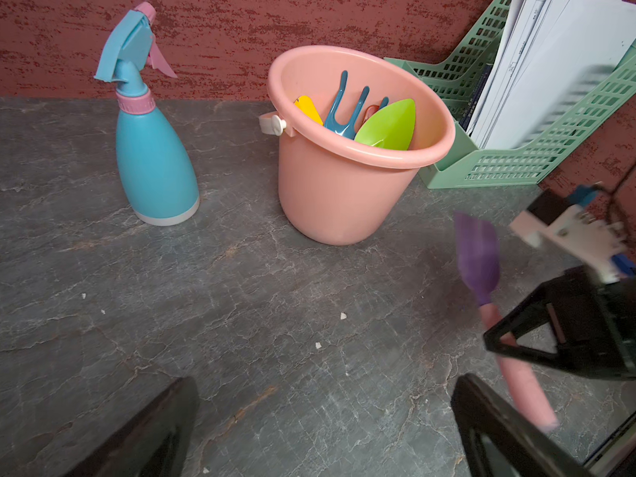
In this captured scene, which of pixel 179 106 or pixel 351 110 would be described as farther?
pixel 179 106

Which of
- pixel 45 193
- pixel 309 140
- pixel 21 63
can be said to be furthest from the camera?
pixel 21 63

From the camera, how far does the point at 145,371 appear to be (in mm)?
268

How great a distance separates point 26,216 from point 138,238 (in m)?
0.13

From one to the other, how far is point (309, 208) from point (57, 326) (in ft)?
0.93

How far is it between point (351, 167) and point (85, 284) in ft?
1.03

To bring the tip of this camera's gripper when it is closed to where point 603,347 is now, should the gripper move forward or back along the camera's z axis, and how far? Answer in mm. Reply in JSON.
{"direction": "forward", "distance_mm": 76}

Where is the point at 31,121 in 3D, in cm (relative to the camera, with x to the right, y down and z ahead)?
(-43.3, -16.6, 41.7)

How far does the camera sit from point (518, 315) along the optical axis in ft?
0.77

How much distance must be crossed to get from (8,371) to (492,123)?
72.8cm

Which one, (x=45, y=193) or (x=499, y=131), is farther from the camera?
(x=499, y=131)

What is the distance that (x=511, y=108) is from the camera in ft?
1.58

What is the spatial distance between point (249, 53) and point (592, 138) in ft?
2.38

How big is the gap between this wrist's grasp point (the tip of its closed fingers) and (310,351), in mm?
225

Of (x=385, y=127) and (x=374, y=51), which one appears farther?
(x=374, y=51)

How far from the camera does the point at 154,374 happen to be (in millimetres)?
269

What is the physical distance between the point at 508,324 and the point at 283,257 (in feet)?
0.86

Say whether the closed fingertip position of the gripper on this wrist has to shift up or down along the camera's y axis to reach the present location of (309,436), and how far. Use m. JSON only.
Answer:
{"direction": "down", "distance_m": 0.131}

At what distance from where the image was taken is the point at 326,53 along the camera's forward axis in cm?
35.0

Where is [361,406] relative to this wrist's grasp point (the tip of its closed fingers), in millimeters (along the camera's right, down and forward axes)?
(44, 118, 192)

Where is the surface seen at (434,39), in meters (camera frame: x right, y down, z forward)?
(0.287, -0.458, 0.650)

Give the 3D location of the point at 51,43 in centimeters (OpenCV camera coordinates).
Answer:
(-41.5, -28.4, 42.6)

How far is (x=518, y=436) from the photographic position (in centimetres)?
6.5

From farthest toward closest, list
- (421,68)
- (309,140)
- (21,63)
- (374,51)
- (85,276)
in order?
1. (421,68)
2. (374,51)
3. (21,63)
4. (85,276)
5. (309,140)

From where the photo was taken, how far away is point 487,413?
0.08 meters

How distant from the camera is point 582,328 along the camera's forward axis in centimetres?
18.5

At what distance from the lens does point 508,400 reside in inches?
12.70
